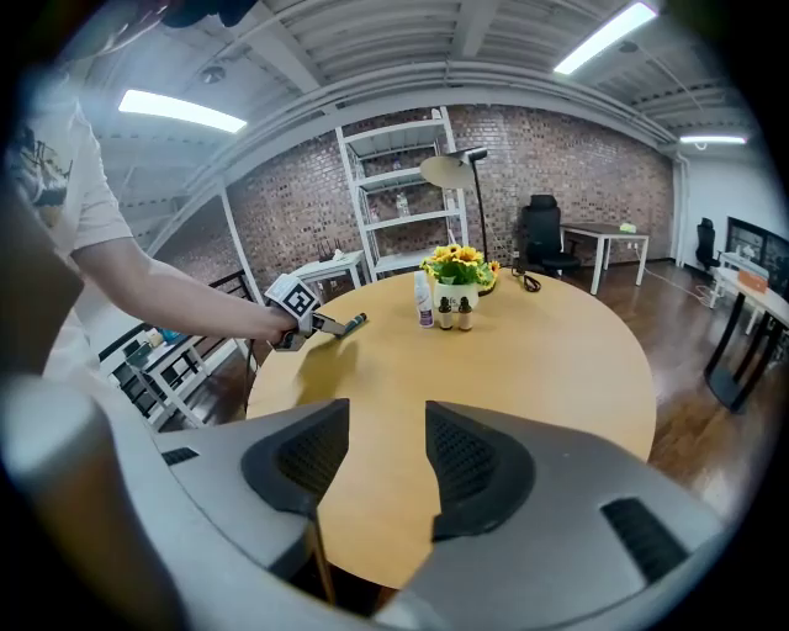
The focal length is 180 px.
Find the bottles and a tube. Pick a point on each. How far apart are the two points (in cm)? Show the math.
Bottles: at (424, 300), depth ≈ 43.2 cm
Tube: at (354, 322), depth ≈ 53.9 cm
Difference across the image ≈ 19.6 cm
Depth difference = 53.9 - 43.2 = 10.7 cm
Distance = sqrt(difference across the image^2 + depth difference^2) = sqrt(19.6^2 + 10.7^2) = 22.3 cm
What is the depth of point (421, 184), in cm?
200.0
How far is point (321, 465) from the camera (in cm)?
6.9
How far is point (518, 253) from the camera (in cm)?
220.9
